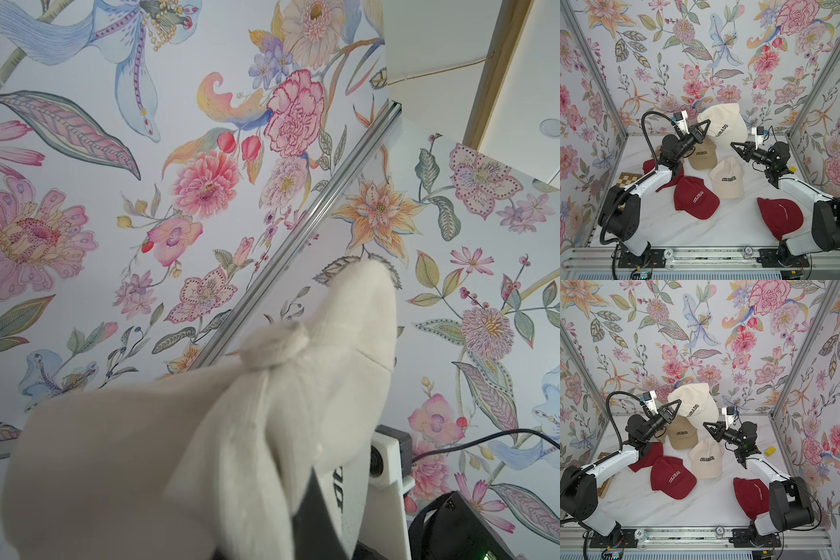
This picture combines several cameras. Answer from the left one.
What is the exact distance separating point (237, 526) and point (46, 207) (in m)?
0.427

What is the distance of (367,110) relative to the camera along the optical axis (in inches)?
29.51

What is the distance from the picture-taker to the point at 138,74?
0.361 meters

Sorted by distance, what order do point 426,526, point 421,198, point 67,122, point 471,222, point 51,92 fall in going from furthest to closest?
point 421,198 > point 471,222 > point 67,122 > point 51,92 > point 426,526

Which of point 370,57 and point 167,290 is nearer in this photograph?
point 167,290

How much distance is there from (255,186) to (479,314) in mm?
520

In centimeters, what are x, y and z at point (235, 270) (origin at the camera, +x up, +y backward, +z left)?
(2.3, -72.3, 10.3)

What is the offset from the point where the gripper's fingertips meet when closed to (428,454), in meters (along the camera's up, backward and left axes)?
(-0.274, -0.528, -0.293)

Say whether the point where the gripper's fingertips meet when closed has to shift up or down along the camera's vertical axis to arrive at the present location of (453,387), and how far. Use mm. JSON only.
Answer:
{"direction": "down", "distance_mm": 153}

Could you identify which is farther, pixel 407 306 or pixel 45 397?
pixel 407 306

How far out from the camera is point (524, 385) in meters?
0.597

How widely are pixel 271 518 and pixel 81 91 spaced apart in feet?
1.345

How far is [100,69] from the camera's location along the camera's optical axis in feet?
1.088

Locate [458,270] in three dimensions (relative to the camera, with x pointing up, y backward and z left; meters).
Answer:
(0.020, -0.682, -0.390)

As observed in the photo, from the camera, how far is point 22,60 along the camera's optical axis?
0.284 metres

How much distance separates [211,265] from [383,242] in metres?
0.405

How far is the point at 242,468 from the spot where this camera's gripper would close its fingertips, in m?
0.030

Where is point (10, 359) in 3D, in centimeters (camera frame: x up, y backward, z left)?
(-10.5, -44.8, 37.9)

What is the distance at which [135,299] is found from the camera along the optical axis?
56.0 cm

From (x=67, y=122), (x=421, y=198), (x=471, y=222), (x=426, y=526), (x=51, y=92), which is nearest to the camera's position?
(x=426, y=526)

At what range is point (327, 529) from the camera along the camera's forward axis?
0.062 m

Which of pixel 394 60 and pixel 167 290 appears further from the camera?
pixel 394 60

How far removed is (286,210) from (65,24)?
19.76 inches

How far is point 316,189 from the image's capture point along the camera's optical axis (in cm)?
78.3

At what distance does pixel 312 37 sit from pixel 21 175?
0.462m

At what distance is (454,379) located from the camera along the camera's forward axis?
63.9 centimetres

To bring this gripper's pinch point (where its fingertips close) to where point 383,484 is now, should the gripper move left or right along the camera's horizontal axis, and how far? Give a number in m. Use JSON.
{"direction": "right", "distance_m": 0.075}
